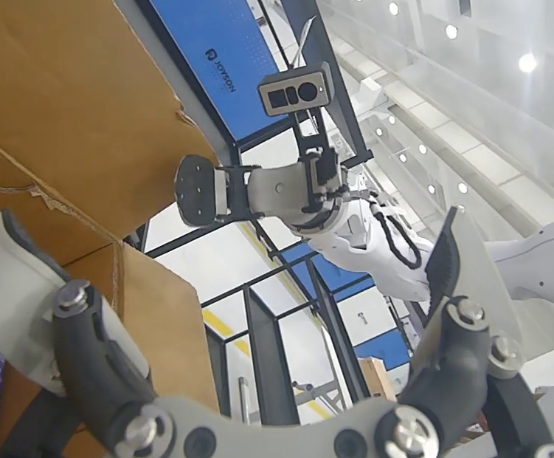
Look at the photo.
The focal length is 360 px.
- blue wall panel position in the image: (x=211, y=28)
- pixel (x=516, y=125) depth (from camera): 4.68 m
